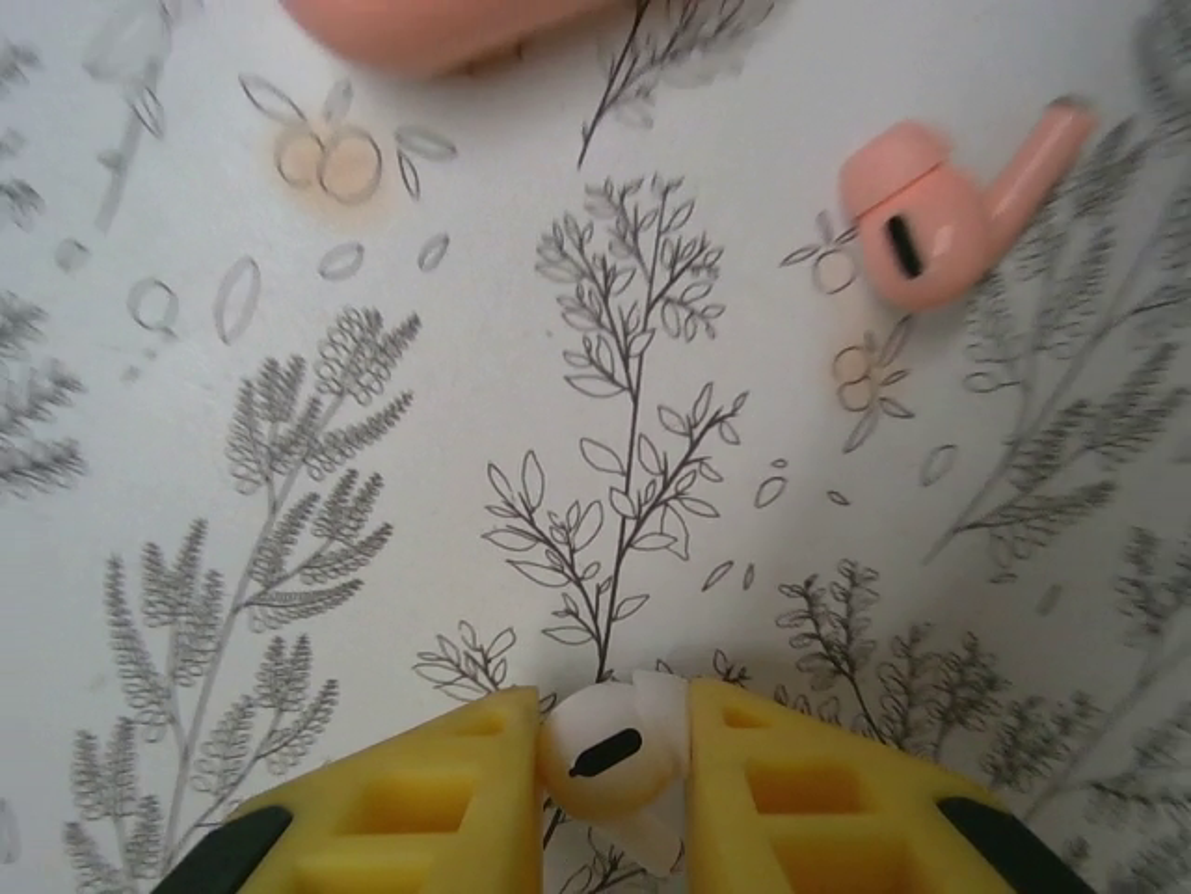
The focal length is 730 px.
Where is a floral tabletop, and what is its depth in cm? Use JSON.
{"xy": [280, 466], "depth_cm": 10.0}
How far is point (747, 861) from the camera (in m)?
0.056
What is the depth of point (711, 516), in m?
0.102
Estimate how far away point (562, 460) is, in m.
0.100
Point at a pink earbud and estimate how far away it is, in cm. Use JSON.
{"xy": [940, 209], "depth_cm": 8.2}
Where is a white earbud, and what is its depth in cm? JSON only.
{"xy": [607, 760], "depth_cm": 8.1}
